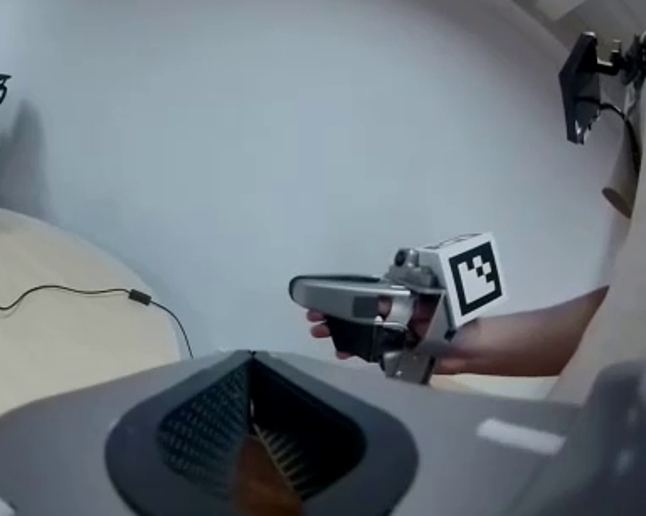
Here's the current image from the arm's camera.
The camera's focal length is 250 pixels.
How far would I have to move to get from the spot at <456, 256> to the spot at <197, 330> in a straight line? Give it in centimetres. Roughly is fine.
110 cm

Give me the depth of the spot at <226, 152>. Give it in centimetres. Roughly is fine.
90 cm

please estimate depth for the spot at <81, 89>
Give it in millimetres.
708 mm

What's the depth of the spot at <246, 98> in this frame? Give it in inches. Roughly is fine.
34 in

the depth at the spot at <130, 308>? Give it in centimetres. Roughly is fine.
50 cm

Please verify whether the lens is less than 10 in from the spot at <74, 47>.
nope

